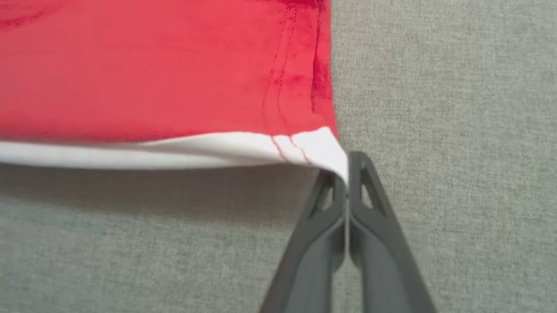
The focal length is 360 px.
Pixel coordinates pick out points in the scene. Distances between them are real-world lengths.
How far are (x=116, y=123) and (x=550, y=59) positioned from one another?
0.194 meters

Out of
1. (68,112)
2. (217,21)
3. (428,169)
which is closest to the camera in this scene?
(428,169)

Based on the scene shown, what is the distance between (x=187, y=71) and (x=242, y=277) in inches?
3.67

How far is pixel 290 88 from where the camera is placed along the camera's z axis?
0.154m

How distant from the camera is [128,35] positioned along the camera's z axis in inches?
7.46

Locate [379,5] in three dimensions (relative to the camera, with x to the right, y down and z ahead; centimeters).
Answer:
(5.4, -8.2, 18.4)

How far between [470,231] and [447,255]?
0.012 m

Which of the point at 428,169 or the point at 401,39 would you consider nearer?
the point at 428,169

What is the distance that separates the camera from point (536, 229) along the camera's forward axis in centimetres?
11.8

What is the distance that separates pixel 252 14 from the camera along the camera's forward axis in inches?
7.28

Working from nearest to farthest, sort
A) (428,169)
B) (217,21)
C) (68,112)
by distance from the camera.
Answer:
(428,169) < (68,112) < (217,21)

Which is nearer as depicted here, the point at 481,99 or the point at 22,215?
the point at 481,99

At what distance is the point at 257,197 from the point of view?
0.484 ft

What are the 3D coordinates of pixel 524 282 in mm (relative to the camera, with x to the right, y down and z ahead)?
(83, 43, 112)

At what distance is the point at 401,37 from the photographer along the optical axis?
0.170m

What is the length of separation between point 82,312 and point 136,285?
0.022 meters

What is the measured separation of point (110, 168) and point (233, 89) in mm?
57

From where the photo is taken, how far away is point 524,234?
0.387 ft

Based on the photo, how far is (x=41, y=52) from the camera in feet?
0.633

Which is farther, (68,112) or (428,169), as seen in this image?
(68,112)

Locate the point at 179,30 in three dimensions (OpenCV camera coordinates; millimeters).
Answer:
(-49, -63, 186)

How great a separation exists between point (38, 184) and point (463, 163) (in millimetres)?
181

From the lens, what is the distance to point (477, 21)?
0.167 metres
